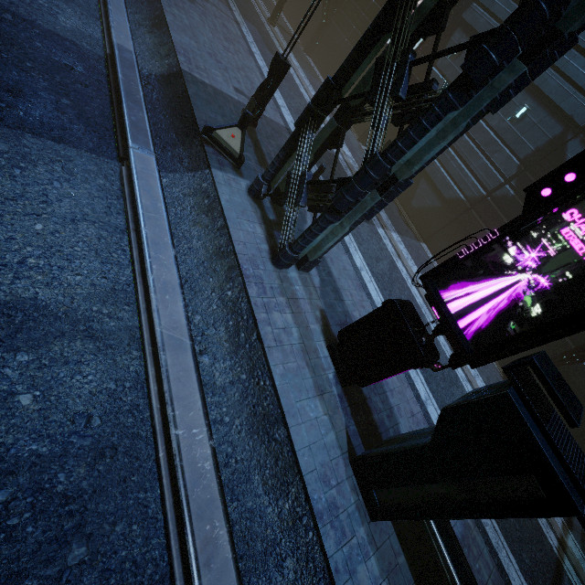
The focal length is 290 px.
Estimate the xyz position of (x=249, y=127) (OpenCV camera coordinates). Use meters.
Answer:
(-1.69, -6.43, 11.40)

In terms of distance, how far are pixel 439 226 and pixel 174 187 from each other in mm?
15746

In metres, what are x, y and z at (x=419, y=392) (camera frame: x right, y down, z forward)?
(3.98, 3.14, 9.19)

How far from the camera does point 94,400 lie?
4.91 meters

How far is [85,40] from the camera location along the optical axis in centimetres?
968

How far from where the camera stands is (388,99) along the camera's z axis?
19.0 feet

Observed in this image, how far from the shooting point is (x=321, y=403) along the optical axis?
649 centimetres

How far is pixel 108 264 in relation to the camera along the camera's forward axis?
20.6 feet

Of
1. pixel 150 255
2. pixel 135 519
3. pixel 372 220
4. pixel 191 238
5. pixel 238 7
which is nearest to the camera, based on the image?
pixel 135 519

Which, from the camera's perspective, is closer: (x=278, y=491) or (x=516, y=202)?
(x=278, y=491)

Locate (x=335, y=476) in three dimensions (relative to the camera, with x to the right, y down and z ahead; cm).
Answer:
(86, 363, 576)

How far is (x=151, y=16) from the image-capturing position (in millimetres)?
12281

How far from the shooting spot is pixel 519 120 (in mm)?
15250

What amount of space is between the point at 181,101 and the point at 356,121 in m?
6.25

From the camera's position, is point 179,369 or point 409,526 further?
point 409,526

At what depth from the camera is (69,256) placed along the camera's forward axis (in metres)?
5.85

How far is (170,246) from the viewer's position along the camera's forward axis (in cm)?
660

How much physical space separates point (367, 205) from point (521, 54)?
3.40 m

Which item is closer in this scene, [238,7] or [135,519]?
[135,519]

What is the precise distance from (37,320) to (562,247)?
859 cm

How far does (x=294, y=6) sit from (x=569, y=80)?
26794mm

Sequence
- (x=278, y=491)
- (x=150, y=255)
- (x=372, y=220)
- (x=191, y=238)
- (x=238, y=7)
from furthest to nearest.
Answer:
(x=238, y=7), (x=372, y=220), (x=191, y=238), (x=150, y=255), (x=278, y=491)

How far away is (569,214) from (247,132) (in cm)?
1012
